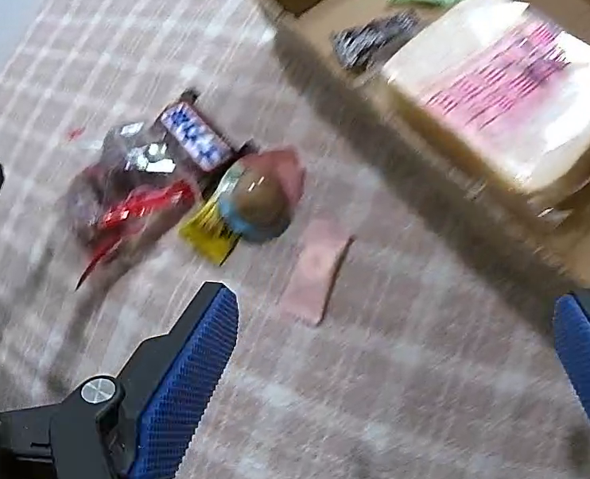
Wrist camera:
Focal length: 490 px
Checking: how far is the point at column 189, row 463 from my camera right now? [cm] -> 22.3 centimetres
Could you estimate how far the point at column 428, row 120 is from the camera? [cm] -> 20.1 centimetres
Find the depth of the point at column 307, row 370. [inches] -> 8.6 inches
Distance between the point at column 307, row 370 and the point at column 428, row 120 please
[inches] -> 4.9 inches
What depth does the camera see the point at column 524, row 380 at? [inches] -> 7.3 inches
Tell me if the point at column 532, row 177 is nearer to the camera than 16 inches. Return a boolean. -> true
